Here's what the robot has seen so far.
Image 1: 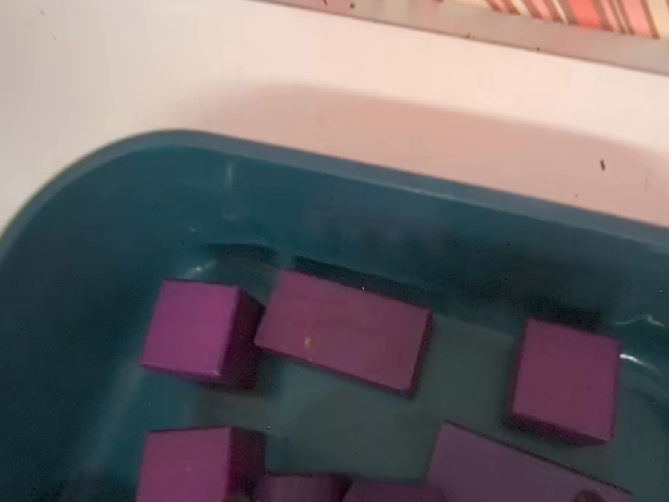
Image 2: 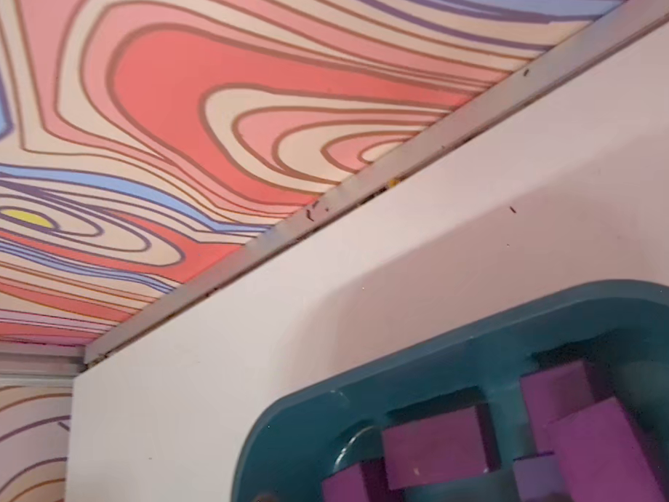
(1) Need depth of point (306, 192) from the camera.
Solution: around 0.391 m
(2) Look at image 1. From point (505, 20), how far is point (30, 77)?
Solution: around 0.258 m
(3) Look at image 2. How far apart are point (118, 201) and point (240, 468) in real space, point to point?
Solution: around 0.213 m
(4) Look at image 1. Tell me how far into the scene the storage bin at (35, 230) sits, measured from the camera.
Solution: around 0.171 m
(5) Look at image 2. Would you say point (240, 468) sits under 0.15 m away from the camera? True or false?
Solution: false
